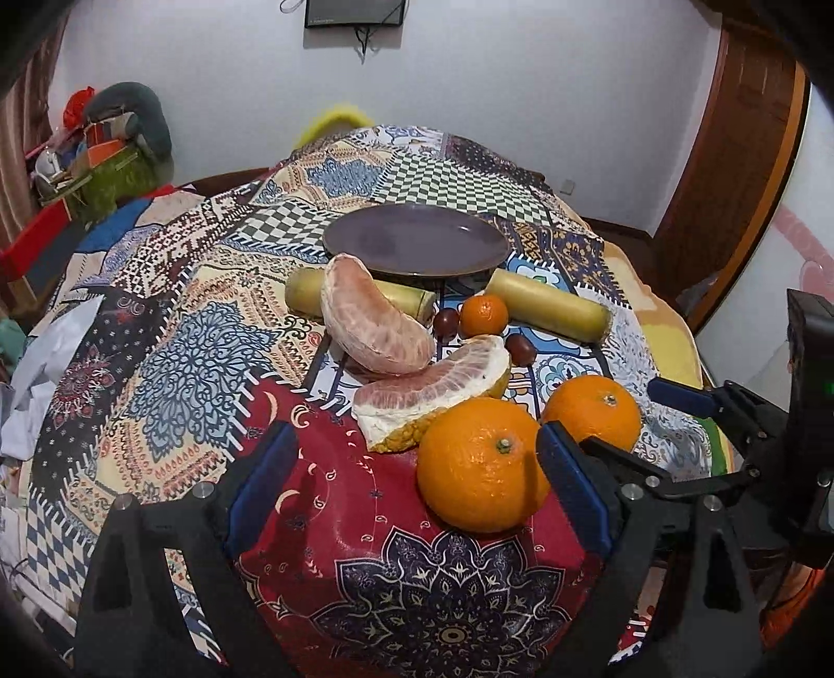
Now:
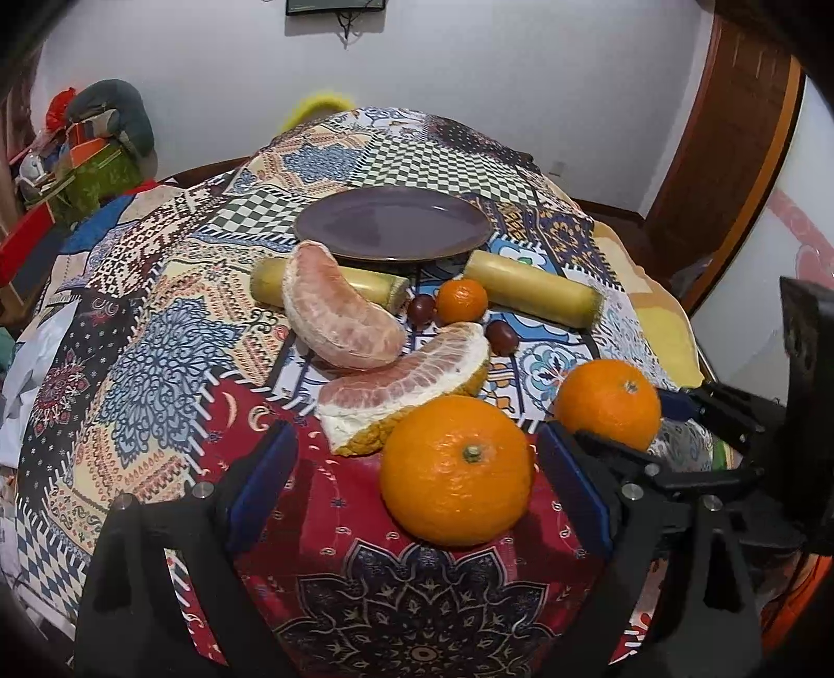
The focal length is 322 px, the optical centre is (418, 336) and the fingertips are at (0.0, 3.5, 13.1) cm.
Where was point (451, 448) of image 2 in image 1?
[486, 440]
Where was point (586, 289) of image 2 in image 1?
[596, 306]
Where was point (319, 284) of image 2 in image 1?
[356, 295]
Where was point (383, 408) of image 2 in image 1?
[417, 409]
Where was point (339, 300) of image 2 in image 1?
[375, 310]
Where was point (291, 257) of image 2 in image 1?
[327, 268]
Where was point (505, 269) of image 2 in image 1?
[522, 287]
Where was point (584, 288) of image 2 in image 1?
[594, 305]
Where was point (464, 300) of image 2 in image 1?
[487, 314]
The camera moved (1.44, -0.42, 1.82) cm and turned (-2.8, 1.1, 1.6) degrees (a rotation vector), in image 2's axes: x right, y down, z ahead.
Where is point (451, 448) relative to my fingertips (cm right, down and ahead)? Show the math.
Same point in image 1: (486, 440)
Lens distortion: small
With the camera's turn undone = (486, 440) rotated by (2.8, -1.1, -1.6) degrees = (481, 421)
Shift in x = 481 - 451 = 30 px
Pixels from centre = 481 - 418 = 63 px
Depth = (focal length × move right - pixels from centre × move ahead) / shift = (322 × 1.44 - 63 × 1.82) / 30 = (463.68 - 114.66) / 30 = 349.02 / 30 = 11.6 cm
Right of the camera ≈ 1.3 cm
Down from the camera ≈ 4.2 cm
Offset = (right, down, depth) - fingertips = (1.3, 4.2, 11.6) - (0.0, 3.5, 13.1) = (1.3, 0.7, -1.5) cm
Is that point where the fingertips would close? yes
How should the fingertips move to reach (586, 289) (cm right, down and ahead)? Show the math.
Same point in image 1: (596, 306)
Lens distortion: too large to triangulate
Estimated depth ≈ 21.7 cm
Right of the camera ≈ 12.7 cm
Down from the camera ≈ -3.6 cm
Offset = (right, down, depth) - fingertips = (12.7, -3.6, 21.7) - (0.0, 3.5, 13.1) = (12.7, -7.1, 8.6) cm
Is that point where the fingertips would close? no
